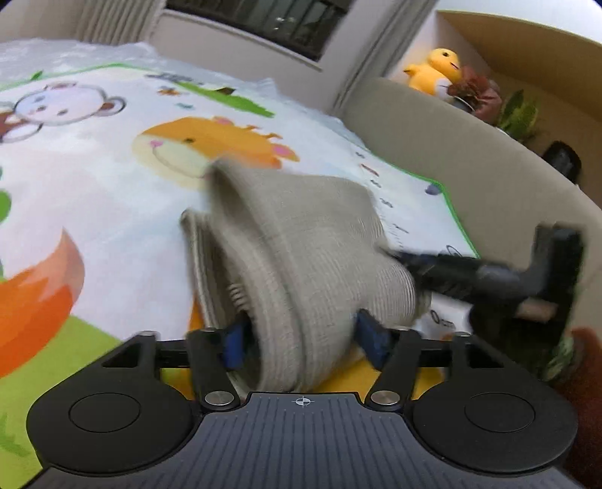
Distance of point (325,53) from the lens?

174.8 cm

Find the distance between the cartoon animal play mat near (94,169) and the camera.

21.3 cm

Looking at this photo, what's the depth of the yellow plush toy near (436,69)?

103.8 cm

